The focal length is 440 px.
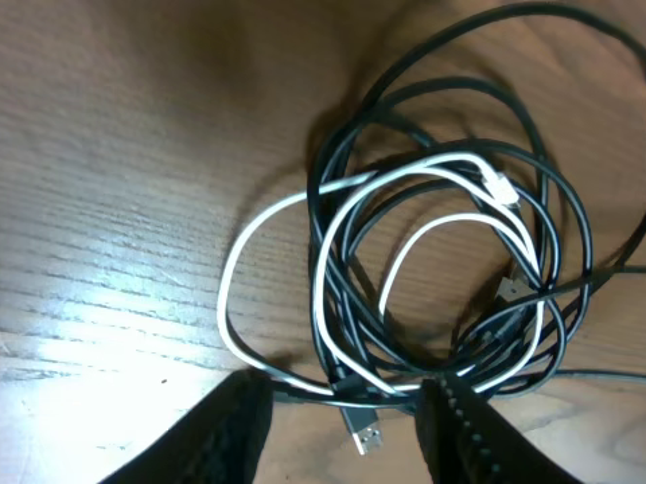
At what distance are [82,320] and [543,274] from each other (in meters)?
0.223

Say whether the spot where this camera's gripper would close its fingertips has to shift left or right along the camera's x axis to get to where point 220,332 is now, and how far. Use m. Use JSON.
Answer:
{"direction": "left", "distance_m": 0.048}

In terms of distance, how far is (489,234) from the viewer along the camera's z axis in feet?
0.721

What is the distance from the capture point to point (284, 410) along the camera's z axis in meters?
0.213

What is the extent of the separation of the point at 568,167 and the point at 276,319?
0.169m

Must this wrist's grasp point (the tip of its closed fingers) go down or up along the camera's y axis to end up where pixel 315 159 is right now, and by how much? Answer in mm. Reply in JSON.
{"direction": "up", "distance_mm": 67}

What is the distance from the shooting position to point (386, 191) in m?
0.194

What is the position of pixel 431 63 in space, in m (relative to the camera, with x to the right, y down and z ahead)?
(0.046, -0.076, 0.183)

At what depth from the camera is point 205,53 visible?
6.15 inches

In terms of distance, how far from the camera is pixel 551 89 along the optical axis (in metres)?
0.205

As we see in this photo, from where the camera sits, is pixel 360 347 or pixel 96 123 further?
pixel 360 347

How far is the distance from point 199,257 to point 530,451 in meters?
0.143

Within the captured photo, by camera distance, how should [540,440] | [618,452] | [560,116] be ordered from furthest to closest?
[618,452] > [540,440] > [560,116]

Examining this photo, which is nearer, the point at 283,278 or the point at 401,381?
the point at 283,278

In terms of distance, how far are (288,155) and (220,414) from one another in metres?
0.120

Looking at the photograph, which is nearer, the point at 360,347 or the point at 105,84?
the point at 105,84

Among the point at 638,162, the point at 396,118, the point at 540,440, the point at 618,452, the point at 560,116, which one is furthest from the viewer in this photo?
the point at 618,452

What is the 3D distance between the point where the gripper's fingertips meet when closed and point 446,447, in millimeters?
25

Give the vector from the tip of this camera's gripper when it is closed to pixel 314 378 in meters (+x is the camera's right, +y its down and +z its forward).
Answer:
(-0.008, 0.032, 0.117)

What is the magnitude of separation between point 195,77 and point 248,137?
28 millimetres

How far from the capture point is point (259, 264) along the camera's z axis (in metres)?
0.186

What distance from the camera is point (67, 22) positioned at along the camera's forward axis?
0.142m

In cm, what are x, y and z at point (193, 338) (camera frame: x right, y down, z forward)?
(-5.5, 4.1, 18.7)

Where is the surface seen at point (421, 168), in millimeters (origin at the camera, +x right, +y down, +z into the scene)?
(41, -30, 179)

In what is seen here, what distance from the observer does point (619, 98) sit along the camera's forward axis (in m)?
0.220

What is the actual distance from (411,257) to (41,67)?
0.161 metres

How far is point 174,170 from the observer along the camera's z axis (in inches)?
6.50
